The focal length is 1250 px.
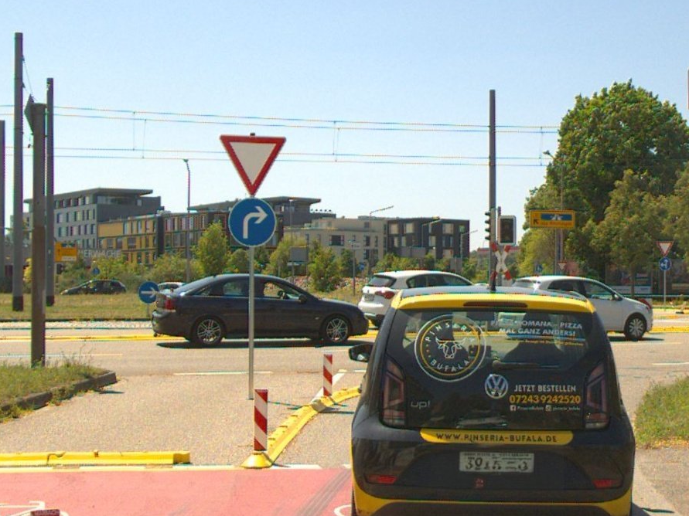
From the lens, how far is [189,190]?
1622 cm

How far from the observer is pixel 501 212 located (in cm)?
4322

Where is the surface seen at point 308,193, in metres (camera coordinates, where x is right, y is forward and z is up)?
(-0.46, 16.16, 0.79)

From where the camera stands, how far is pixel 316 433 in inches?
493

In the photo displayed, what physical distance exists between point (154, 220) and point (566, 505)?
1053 centimetres

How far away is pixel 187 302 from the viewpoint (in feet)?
85.4

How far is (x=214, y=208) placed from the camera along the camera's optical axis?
1618cm

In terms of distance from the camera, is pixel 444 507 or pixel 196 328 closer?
pixel 444 507

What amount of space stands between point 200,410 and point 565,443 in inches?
346

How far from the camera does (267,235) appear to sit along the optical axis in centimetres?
1625

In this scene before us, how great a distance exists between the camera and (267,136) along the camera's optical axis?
54.3 feet

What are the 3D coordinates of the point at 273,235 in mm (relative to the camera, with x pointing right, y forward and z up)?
(-906, 16196, 272)

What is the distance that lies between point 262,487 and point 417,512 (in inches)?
118

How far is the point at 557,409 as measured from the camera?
20.9 feet

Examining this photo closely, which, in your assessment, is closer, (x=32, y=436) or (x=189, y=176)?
(x=32, y=436)

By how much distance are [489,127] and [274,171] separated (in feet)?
120

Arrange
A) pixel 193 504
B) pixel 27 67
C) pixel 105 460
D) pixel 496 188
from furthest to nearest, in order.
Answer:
pixel 496 188 → pixel 27 67 → pixel 105 460 → pixel 193 504

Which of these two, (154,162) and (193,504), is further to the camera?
(154,162)

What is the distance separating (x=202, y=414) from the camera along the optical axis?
46.7 ft

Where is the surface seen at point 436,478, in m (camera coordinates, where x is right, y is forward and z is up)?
(0.48, 6.43, -1.09)

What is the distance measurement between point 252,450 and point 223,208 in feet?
18.0

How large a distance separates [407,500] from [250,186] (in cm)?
1022

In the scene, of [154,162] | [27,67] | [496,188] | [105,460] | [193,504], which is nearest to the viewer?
[193,504]
